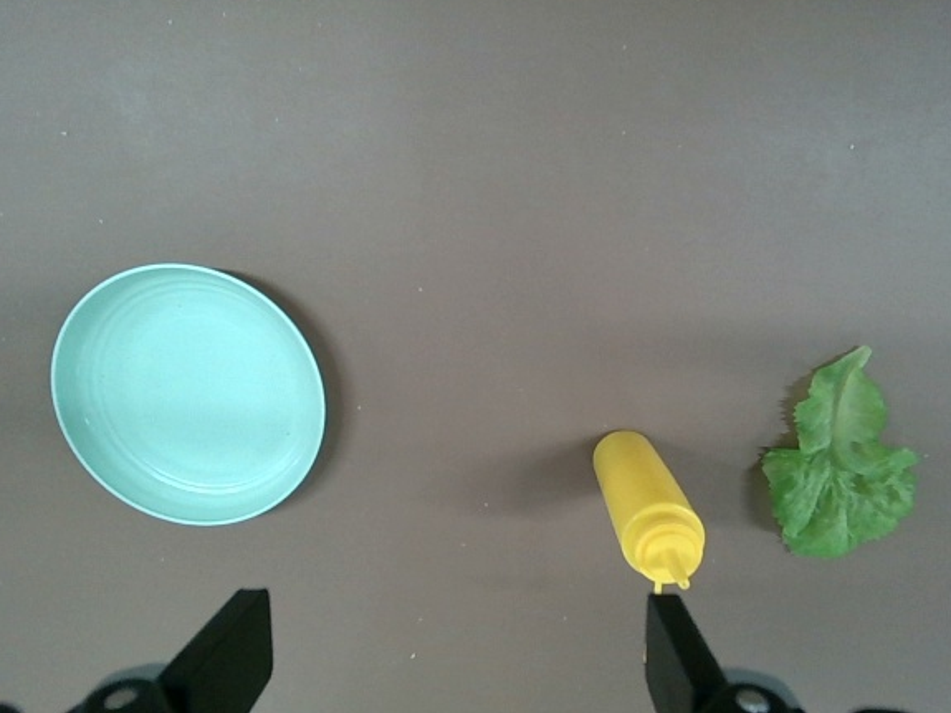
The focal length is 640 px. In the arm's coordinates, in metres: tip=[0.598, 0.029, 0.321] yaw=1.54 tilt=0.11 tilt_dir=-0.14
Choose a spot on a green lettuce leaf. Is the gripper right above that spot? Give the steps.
Green lettuce leaf: pixel (839, 472)
Going straight down, the gripper lands at: (492, 358)
Offset right in the picture: about 0.264 m
Offset up in the picture: about -0.091 m
Picture right, in the arm's axes = (cos(yaw), sin(yaw)) = (cos(1.54), sin(1.54)) = (0.031, 1.000)
Picture up, in the arm's axes = (-sin(yaw), cos(yaw)) = (-1.000, 0.031)
Move = offset right * picture right + offset up * picture up = 0.264 * (0.031, 1.000) + (-0.091) * (-1.000, 0.031) = (0.099, 0.261) m
Goal = tip + move = (0.598, 0.029) + (0.099, 0.261) = (0.697, 0.290) m
Distance to move = sqrt(0.099^2 + 0.261^2) = 0.279 m
Lined up (within 0.02 m)? 0.279 >= 0.02, so no
